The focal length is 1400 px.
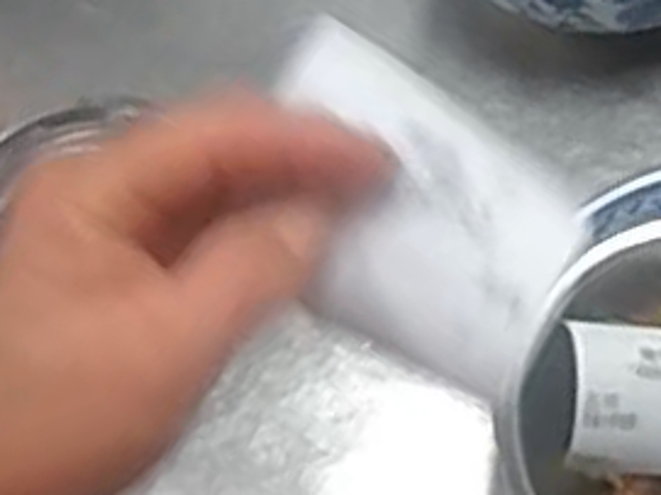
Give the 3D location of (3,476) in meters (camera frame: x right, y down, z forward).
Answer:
(-0.068, 0.048, 0.305)

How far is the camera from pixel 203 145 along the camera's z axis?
0.30 m

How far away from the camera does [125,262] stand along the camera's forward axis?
0.30 m

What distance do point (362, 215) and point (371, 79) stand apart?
32 millimetres

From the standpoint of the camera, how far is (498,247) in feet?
1.03

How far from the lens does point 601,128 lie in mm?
605

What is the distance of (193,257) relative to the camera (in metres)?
0.30

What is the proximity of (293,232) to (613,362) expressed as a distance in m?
0.16

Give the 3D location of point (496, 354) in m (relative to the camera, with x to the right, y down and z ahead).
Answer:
(0.037, 0.024, 0.316)

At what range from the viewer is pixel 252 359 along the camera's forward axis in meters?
0.57

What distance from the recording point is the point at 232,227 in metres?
0.31

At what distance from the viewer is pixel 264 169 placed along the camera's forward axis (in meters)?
0.30

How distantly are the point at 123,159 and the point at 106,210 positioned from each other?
1.1 centimetres

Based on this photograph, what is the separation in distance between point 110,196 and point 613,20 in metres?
0.33

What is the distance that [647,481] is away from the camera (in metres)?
0.46

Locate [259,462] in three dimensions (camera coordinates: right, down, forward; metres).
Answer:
(-0.027, 0.084, 0.562)

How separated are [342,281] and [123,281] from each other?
0.05m
